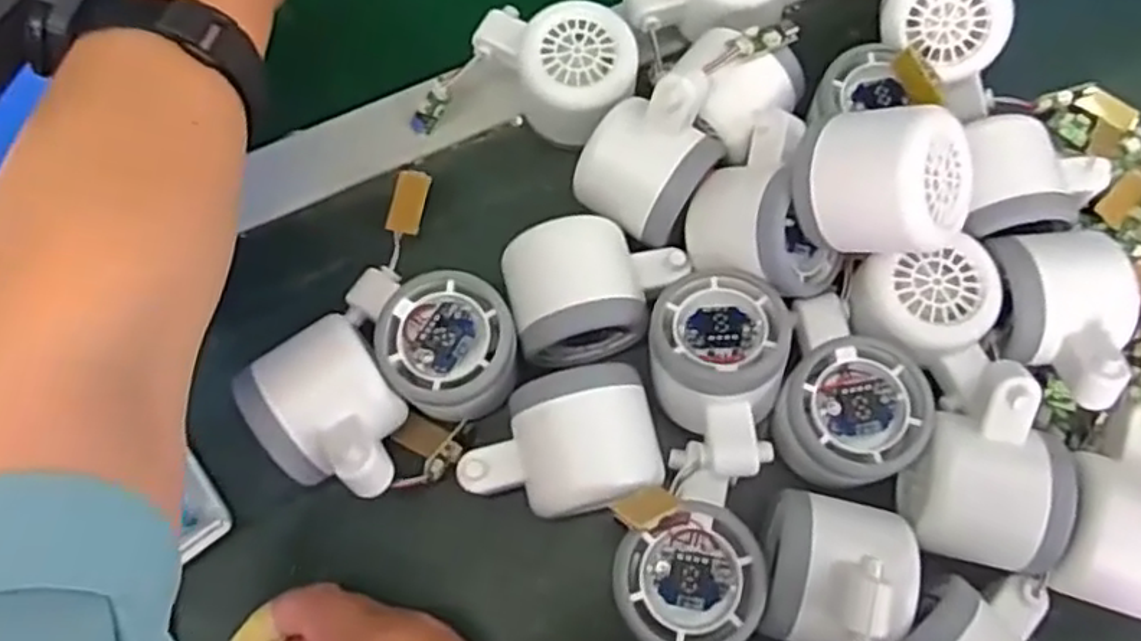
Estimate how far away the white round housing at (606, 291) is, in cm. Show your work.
Edge pixels: (500, 267), (689, 267)
Actual size ≈ 8.9 cm
Apparent size = 689 - 500 = 189 px
Focal length ≈ 830 px
Distance = focal length * actual size / apparent size = 830 * 8.9 / 189 = 39.1 cm
